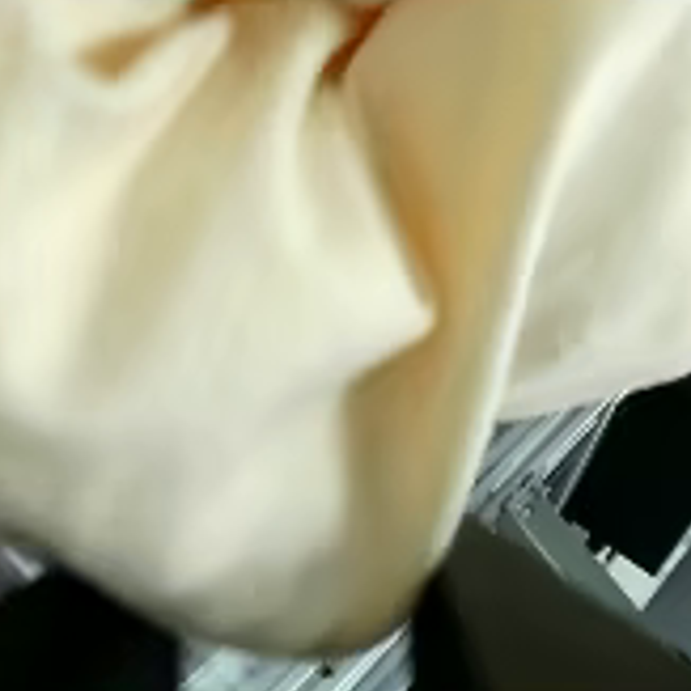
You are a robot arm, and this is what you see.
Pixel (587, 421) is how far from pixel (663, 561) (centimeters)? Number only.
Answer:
14
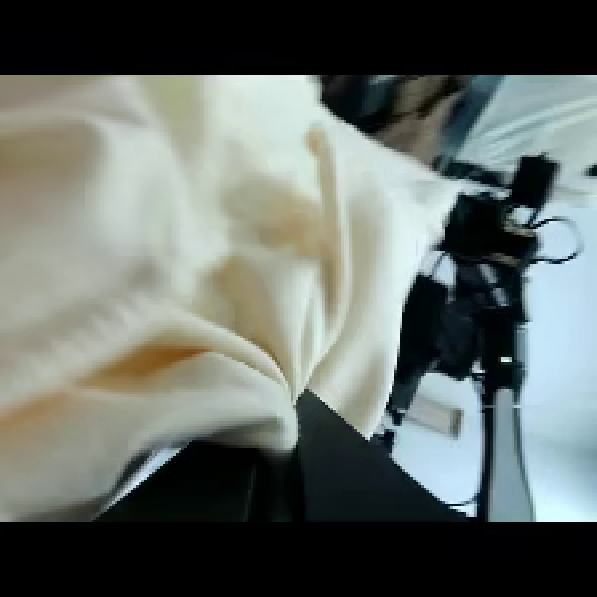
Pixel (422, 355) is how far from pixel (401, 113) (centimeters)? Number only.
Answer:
128
